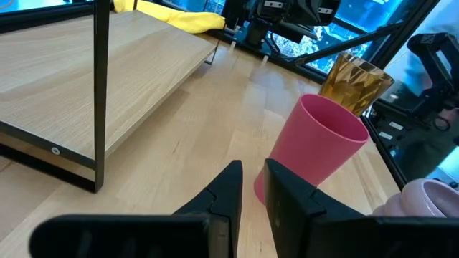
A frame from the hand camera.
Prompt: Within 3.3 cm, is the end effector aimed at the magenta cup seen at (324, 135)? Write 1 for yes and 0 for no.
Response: 0

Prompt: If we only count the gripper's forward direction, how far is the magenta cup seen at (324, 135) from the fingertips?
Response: Looks like 9.5 cm.

